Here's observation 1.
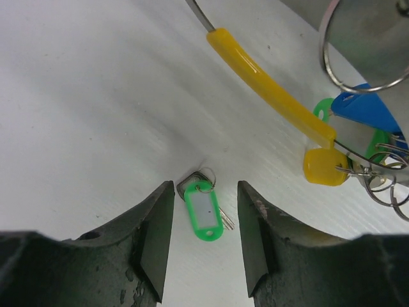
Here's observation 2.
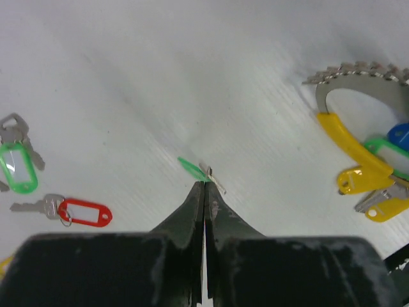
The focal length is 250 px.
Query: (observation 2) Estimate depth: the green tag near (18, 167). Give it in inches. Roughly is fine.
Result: roughly 9 inches
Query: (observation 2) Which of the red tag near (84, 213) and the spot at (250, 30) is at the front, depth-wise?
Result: the spot at (250, 30)
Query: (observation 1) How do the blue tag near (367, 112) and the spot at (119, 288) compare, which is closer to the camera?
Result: the spot at (119, 288)
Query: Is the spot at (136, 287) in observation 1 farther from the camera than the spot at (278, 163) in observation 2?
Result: no
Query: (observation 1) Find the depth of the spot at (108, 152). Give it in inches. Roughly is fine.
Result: roughly 7 inches
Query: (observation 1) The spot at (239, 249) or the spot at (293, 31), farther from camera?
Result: the spot at (239, 249)
